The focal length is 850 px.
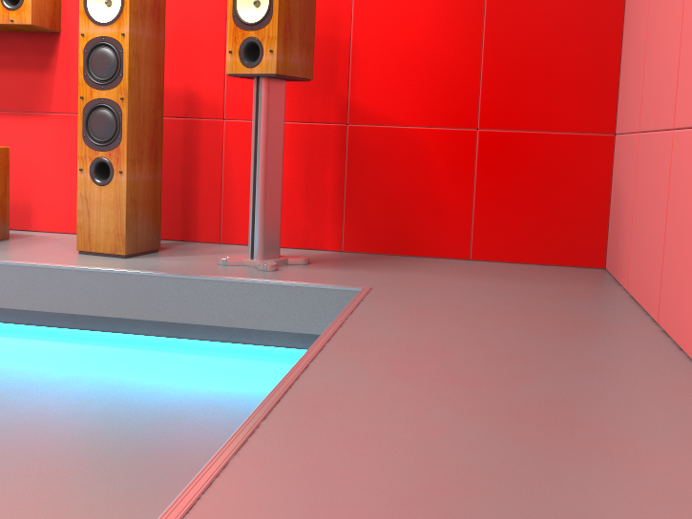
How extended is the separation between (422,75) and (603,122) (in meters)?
0.69

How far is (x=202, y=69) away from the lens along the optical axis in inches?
131

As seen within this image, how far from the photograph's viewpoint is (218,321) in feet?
8.61

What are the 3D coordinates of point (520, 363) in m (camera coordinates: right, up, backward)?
(0.36, -0.21, -1.76)

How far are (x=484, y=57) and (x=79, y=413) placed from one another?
195 cm

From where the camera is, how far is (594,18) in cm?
307

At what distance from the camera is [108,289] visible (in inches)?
105

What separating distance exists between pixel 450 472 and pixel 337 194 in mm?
2227

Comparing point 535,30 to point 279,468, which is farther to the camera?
point 535,30

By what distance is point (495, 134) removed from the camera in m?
3.18

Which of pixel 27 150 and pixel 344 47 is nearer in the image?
pixel 344 47

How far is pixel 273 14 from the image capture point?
2.68 meters

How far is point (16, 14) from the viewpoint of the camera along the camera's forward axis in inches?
126

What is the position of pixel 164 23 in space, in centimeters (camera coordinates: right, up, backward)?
(-65, 85, -300)

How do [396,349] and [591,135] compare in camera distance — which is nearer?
[396,349]

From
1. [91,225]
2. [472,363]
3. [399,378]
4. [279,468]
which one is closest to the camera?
[279,468]

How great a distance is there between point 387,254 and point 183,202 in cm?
86

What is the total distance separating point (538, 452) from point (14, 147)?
2.91m

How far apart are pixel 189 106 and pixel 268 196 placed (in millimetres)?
736

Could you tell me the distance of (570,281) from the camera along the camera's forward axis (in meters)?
2.85

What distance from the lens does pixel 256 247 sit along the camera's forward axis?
2863 millimetres

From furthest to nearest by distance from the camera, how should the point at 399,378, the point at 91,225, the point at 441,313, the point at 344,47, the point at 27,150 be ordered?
the point at 27,150
the point at 344,47
the point at 91,225
the point at 441,313
the point at 399,378

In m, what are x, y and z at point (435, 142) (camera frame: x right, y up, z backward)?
(0.34, 0.45, -3.22)
